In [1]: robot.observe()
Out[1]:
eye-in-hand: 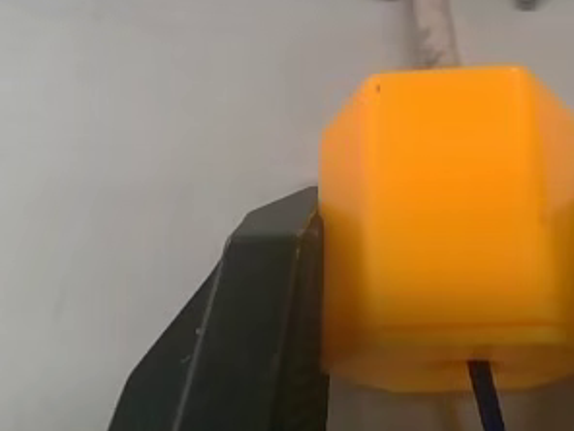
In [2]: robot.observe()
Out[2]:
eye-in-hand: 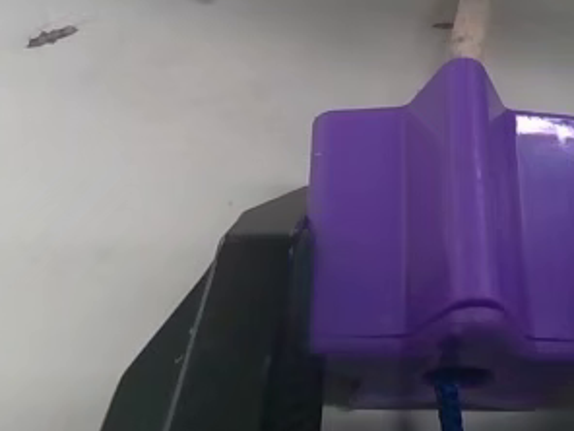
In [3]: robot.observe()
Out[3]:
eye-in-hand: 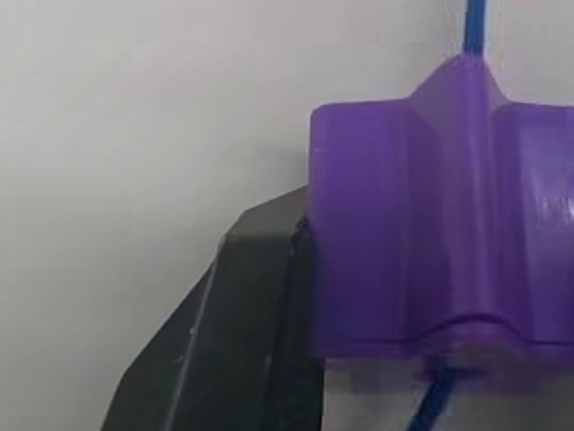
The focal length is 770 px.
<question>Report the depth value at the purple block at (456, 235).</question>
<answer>Approximately 2.9 in.</answer>
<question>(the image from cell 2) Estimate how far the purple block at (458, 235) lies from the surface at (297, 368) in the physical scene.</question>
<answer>Approximately 0.7 in.</answer>
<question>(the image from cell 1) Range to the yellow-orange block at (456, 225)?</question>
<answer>Approximately 3.0 in.</answer>
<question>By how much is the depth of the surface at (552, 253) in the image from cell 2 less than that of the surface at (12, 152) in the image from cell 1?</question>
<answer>1.6 in.</answer>
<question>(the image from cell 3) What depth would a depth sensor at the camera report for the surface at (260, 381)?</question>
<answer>Approximately 2.5 in.</answer>
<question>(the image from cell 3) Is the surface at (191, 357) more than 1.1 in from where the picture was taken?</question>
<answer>Yes.</answer>
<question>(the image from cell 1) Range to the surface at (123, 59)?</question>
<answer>Approximately 4.6 in.</answer>
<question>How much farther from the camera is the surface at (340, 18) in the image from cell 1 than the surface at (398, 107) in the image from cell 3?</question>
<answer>1.0 in.</answer>
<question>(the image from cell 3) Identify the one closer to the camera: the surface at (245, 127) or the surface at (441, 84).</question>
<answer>The surface at (441, 84).</answer>
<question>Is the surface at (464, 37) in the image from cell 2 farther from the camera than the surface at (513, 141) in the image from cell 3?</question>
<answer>Yes.</answer>
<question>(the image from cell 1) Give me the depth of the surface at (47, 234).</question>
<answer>Approximately 4.3 in.</answer>
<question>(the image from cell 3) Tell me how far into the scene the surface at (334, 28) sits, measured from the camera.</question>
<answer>Approximately 4.3 in.</answer>
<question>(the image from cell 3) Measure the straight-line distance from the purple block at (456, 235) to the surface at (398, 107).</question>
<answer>Approximately 0.8 in.</answer>
